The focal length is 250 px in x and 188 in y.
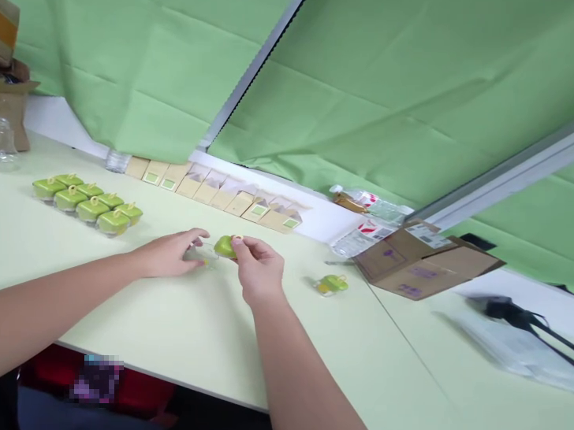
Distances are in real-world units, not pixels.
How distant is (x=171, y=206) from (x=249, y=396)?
0.481m

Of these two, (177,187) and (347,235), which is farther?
(347,235)

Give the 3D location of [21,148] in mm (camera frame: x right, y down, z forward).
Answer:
(-555, -210, 389)

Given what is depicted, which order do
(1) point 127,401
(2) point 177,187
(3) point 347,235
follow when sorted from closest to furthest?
(1) point 127,401 → (2) point 177,187 → (3) point 347,235

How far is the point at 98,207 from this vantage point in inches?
13.13

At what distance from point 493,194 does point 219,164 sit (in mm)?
757

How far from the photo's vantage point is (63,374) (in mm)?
285

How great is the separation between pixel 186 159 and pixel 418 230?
2.107 ft

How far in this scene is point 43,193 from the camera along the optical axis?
303 mm

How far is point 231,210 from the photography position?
2.315 feet

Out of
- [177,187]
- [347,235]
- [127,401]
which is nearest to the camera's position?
[127,401]

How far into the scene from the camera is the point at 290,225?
2.551 feet

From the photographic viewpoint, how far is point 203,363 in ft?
0.840

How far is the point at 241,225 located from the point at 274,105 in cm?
40.6

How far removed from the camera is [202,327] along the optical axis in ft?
0.968

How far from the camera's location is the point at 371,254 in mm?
853

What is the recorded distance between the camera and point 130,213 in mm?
377

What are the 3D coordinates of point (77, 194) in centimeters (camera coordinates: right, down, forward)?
(-33.8, -5.5, 33.3)

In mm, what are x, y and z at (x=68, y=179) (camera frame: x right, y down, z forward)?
(-380, -95, 353)

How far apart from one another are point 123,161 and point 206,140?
246mm

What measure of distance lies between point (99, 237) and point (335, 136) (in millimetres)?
694
